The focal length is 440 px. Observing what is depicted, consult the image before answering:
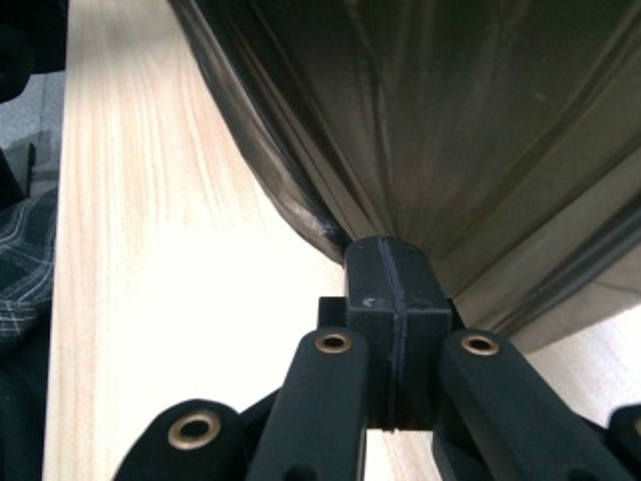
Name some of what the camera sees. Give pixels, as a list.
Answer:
- film (473, 121)

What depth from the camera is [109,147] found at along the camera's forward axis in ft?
0.865

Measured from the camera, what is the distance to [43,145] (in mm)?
1310

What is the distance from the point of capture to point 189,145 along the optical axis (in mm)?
254

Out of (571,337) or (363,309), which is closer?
(363,309)

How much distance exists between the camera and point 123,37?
0.329m

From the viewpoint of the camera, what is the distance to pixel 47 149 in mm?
1300

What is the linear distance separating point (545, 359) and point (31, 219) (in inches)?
13.74

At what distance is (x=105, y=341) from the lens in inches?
7.63

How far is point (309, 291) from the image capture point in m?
0.192

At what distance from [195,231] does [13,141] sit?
144.6cm

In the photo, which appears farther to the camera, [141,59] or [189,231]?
[141,59]

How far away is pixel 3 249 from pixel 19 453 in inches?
5.80

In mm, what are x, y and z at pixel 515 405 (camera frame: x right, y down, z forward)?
(25, 21, 55)

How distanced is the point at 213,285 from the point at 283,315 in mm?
37

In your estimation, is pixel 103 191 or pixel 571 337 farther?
pixel 103 191

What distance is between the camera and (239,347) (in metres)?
0.183

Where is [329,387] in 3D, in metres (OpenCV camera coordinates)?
(0.001, 0.020, 0.060)
